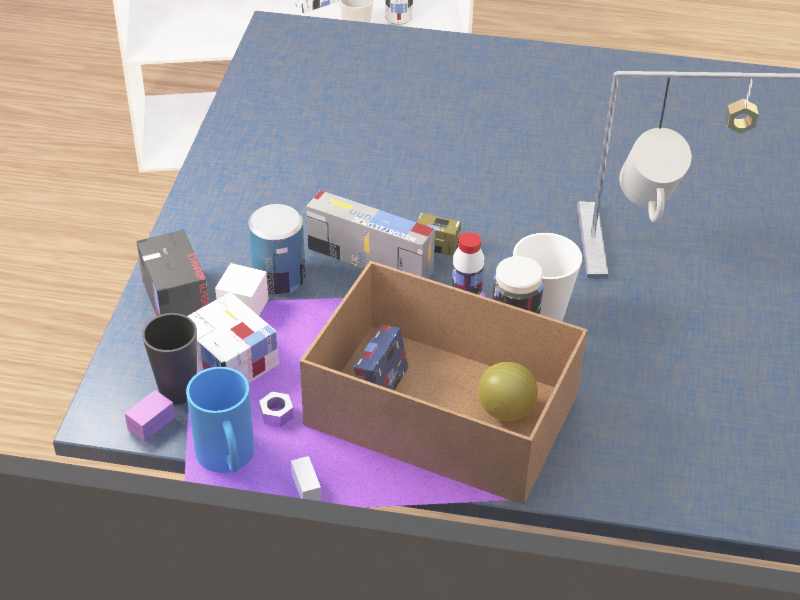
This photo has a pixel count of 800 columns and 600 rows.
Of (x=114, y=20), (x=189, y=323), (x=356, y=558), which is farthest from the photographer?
(x=114, y=20)

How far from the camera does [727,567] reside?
1.08 metres

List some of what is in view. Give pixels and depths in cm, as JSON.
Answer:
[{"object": "box", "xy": [172, 274], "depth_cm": 182.6}]

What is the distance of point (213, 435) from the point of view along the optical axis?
64.31 inches

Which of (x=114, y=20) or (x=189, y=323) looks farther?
(x=114, y=20)

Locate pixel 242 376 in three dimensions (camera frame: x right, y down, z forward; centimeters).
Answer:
(-19.0, 9.2, 164.7)

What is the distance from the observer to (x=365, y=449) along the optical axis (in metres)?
1.71

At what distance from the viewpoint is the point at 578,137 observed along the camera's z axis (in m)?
2.19

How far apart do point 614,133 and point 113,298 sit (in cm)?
131.0

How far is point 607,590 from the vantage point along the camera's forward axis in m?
1.11

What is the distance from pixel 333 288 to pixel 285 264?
3.47 inches

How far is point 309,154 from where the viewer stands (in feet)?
7.03

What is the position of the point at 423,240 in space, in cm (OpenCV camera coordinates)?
(3.2, -8.2, 187.5)

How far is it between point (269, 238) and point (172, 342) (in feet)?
0.65

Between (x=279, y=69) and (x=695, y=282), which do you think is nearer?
(x=695, y=282)

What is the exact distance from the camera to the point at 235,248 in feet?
6.50

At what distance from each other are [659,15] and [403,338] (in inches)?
91.82

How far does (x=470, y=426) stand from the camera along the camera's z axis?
5.245 ft
